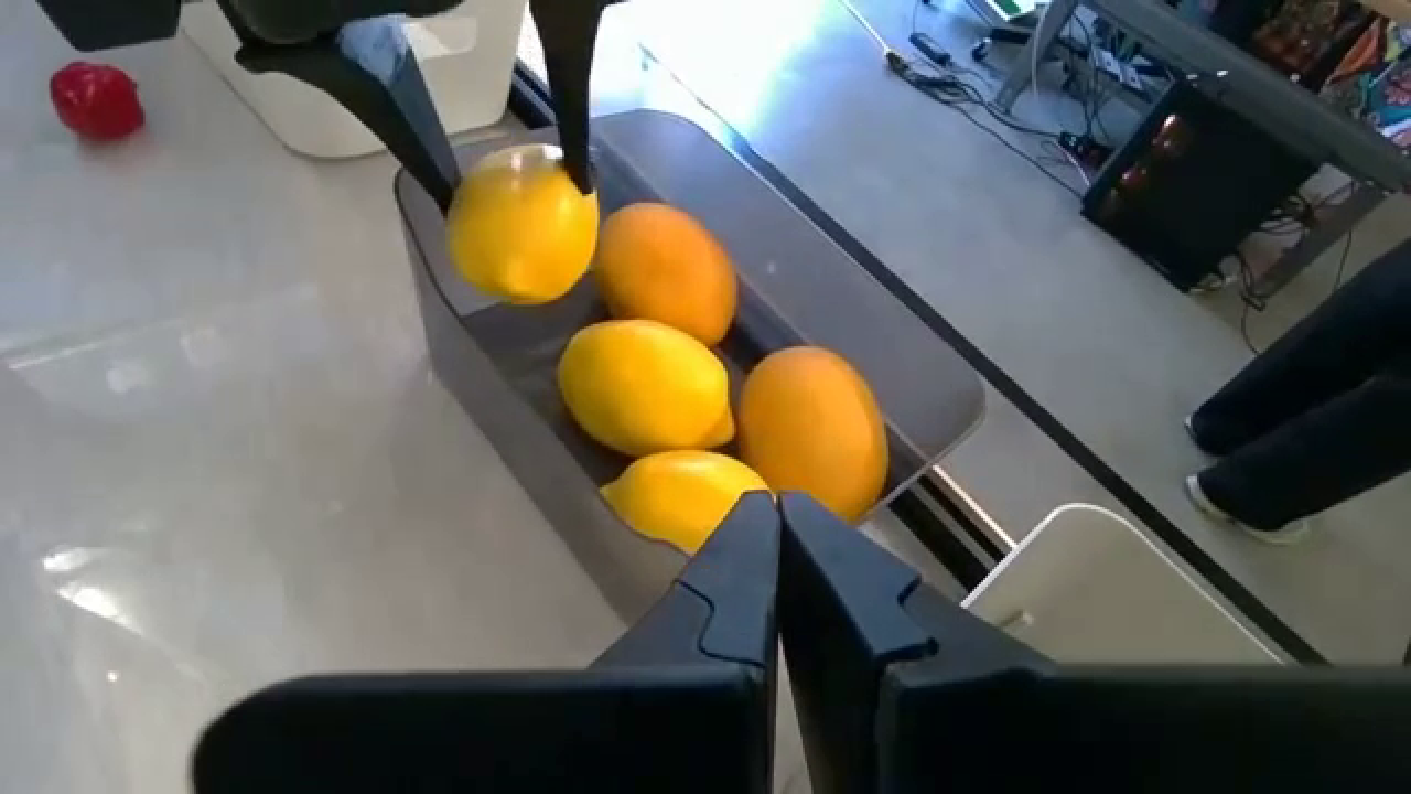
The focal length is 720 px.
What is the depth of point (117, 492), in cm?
23.1
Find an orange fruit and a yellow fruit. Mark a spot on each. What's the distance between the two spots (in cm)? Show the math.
Orange fruit: pixel (810, 422), depth ≈ 26.2 cm
Yellow fruit: pixel (521, 219), depth ≈ 24.0 cm
Offset across the image ≈ 12.1 cm
Depth offset = 26.2 − 24.0 = 2.2 cm
Straight-line distance = √(offset across the image² + depth offset²) = √(12.1² + 2.2²) = 12.3 cm
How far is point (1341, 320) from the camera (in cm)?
163.4
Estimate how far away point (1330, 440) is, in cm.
154.2
